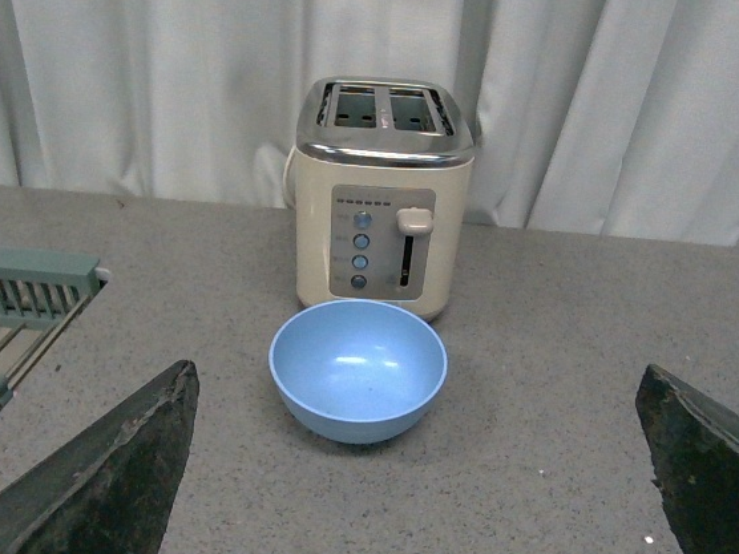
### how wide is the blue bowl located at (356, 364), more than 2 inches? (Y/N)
Y.

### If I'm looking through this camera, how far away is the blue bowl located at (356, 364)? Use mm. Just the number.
465

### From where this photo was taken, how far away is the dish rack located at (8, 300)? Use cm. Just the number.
61.1

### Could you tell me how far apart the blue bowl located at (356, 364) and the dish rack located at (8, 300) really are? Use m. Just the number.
0.435

